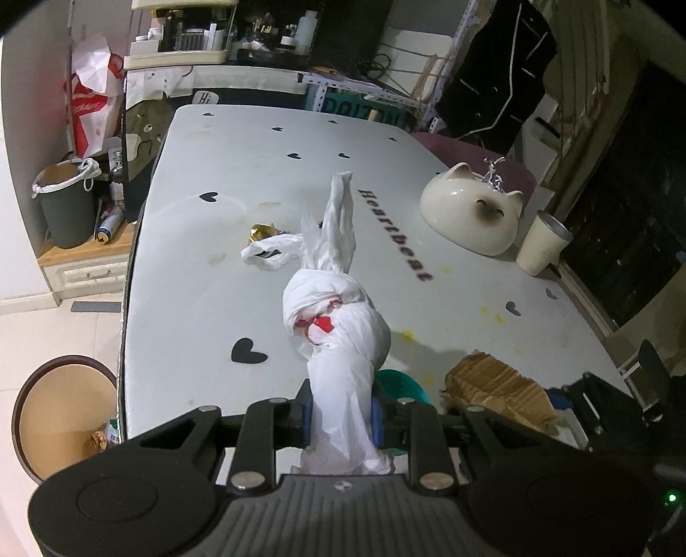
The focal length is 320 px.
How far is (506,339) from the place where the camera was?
1.188 feet

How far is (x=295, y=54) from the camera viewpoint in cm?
74.0

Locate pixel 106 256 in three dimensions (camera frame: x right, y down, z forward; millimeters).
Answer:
(-836, -199, 892)

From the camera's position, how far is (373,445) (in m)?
0.109

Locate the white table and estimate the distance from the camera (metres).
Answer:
(206, 309), 0.271 metres

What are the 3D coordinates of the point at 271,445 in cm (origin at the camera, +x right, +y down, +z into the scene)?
(-1.9, 3.4, 7.6)

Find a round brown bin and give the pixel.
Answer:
(60, 411)

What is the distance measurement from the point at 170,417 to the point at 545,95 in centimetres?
160.5

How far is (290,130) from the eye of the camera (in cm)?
62.8

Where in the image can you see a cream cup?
(543, 244)

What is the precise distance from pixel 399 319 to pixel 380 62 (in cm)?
128.1

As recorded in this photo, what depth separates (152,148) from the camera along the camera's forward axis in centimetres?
78.2

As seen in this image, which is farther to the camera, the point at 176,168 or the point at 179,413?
the point at 176,168

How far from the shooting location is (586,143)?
1.608 meters

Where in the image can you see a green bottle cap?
(403, 386)

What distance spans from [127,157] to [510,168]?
1408mm

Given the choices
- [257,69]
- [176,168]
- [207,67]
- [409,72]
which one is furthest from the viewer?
[409,72]

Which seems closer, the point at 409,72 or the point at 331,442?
the point at 331,442

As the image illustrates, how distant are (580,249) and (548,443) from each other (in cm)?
269.1

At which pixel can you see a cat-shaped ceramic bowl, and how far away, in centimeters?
(472, 210), 43.2 centimeters

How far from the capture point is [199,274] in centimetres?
29.5

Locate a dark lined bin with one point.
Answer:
(64,206)
